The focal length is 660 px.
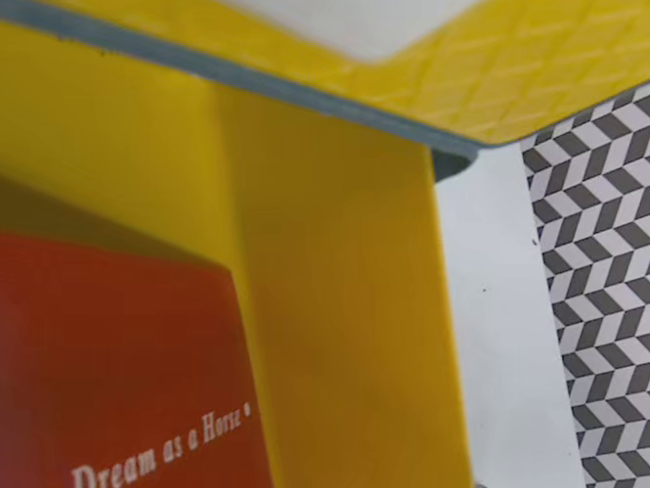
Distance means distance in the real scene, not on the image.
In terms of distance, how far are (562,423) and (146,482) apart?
488 millimetres

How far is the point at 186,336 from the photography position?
0.14m

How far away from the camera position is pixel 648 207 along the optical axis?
0.60m

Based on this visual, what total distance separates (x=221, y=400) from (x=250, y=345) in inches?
0.86

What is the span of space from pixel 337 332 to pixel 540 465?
0.39 meters

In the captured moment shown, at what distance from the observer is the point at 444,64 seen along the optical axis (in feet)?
0.31

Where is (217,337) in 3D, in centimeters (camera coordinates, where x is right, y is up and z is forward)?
(-2.4, -2.2, 15.2)

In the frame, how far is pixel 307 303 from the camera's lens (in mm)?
159

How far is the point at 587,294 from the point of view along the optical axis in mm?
625

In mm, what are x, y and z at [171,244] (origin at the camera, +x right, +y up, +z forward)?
(-35, -2, 157)

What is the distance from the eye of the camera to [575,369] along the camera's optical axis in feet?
2.06

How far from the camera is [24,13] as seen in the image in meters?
0.07

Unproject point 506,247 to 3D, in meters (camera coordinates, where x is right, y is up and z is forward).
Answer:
(0.152, -0.007, 0.544)

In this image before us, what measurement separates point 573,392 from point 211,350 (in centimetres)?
56.4

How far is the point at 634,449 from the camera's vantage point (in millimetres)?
589

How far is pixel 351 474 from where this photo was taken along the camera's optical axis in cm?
15.4
